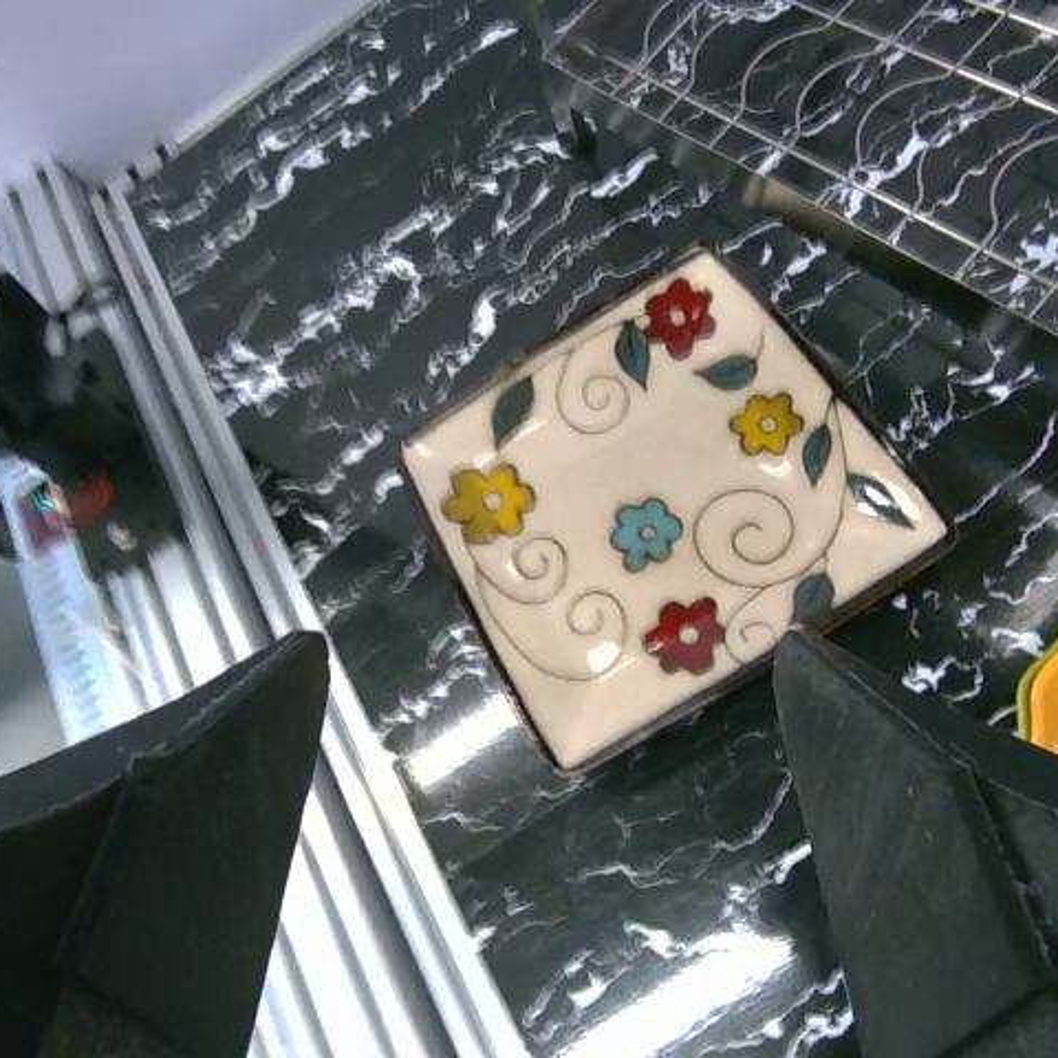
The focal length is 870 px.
[request] After mirroring the image top-to-bottom, is the dish rack at pixel (1039, 164) on the right or left side?
[reply] right
[request] Turning the photo upside down by spinning it 180 degrees, on which side would the dish rack at pixel (1039, 164) appear, right or left?
[reply] left
